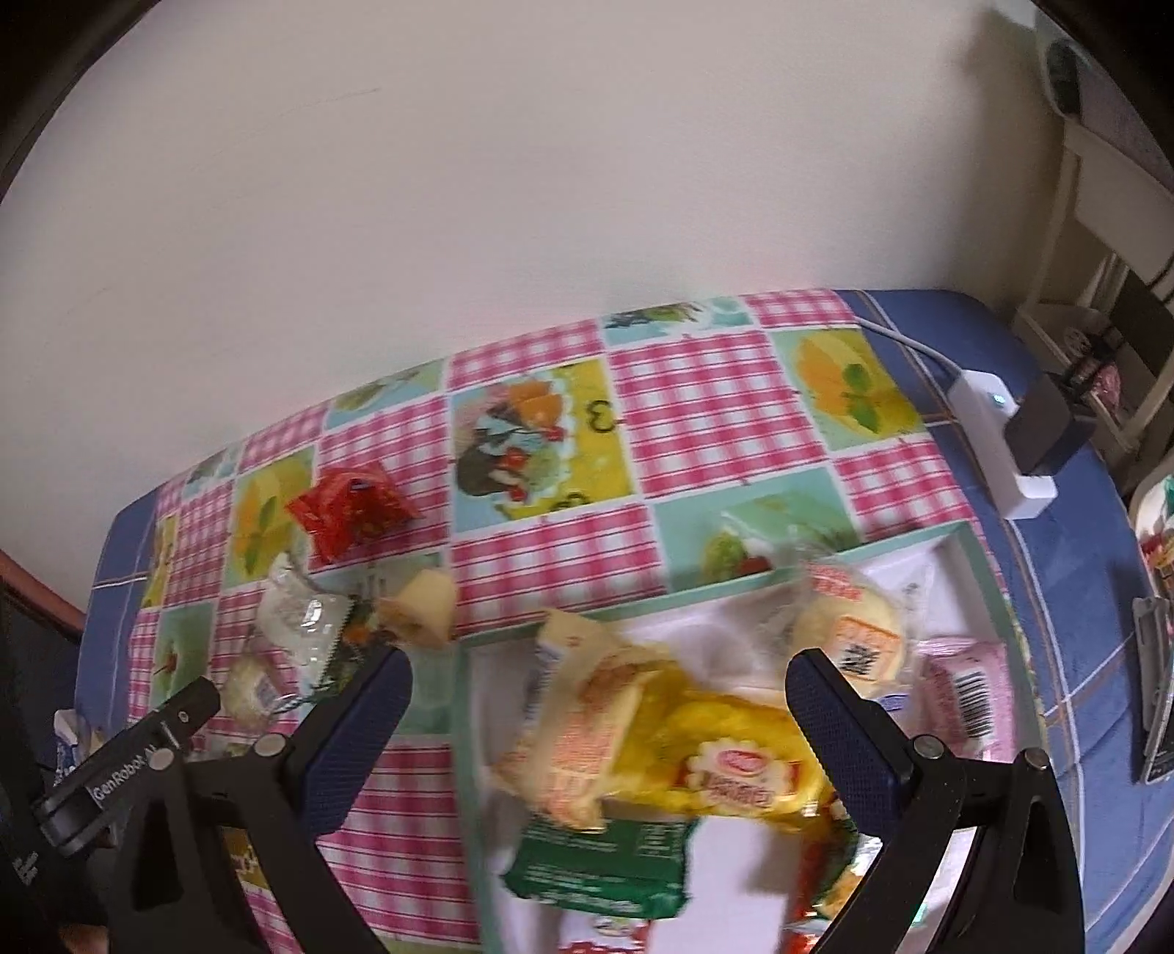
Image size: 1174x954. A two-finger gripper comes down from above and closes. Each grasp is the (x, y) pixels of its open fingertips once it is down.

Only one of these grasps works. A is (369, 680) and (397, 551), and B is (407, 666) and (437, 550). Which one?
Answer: B

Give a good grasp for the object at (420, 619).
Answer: [[412, 659], [431, 559]]

